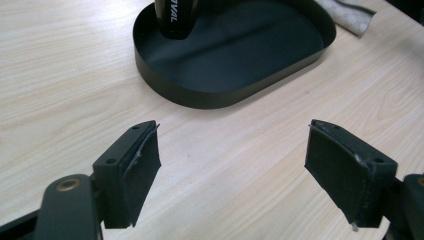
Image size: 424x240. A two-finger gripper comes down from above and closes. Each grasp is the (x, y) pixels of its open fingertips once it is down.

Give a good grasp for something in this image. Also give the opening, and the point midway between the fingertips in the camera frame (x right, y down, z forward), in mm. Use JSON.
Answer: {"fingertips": [[248, 81], [257, 104]], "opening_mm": 33, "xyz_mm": [46, -31, 244]}

